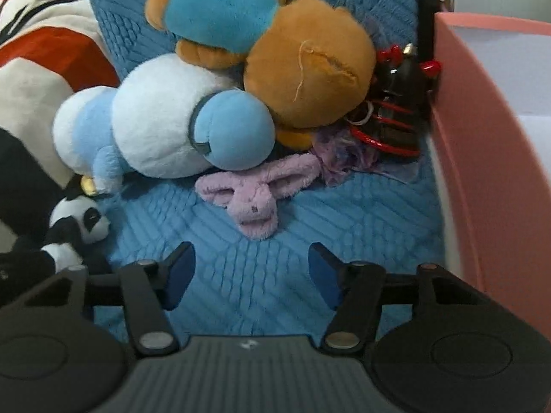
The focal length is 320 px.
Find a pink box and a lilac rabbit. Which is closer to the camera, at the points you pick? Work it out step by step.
Pink box: pixel (502, 165), depth ≈ 13.0 cm
Lilac rabbit: pixel (254, 190), depth ≈ 23.8 cm
Depths: 13.0 < 23.8
Answer: pink box
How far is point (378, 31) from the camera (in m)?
0.243
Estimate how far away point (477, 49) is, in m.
0.210
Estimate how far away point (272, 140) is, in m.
0.235
